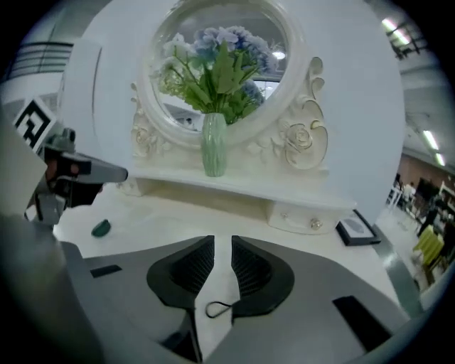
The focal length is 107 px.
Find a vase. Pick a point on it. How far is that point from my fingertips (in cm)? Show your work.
Where the fingertips would meet: at (219, 233), depth: about 10.7 cm
Vase: at (214, 153), depth: about 19.7 cm
Forward = object depth - fingertip depth = 19.7 - 10.7 = 9.0 cm
Right of the fingertips: about -1.6 cm
Down from the fingertips: about -10.9 cm
Straight-line distance = sqrt(forward^2 + right^2 + down^2) = sqrt(9.0^2 + (-1.6)^2 + (-10.9)^2) = 14.2 cm
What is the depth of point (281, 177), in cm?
25.9
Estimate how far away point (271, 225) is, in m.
0.216
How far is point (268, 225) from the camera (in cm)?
22.2
